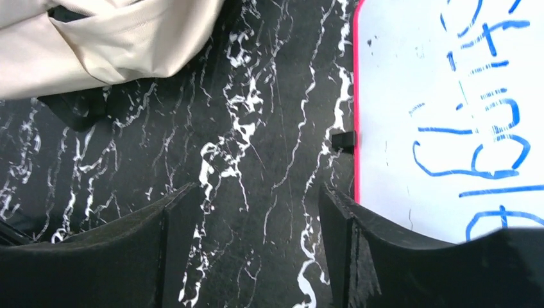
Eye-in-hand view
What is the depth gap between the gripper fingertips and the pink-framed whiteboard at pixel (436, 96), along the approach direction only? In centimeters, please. around 5.6 centimeters
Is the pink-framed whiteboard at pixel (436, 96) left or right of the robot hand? right
